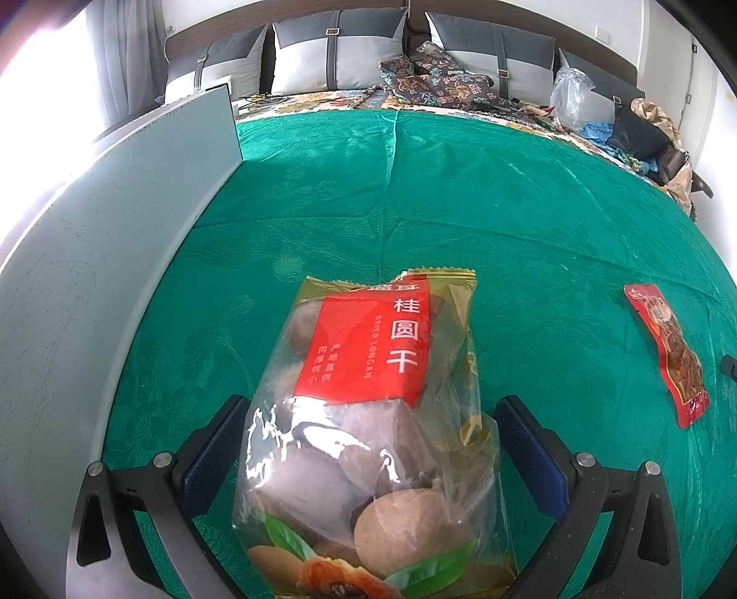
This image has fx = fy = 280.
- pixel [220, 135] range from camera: 8 inches
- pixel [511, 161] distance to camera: 10 inches
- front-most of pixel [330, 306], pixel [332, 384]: pixel [332, 384]
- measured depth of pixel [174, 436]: 4 inches
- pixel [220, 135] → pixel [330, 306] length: 10 inches
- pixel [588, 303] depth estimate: 6 inches
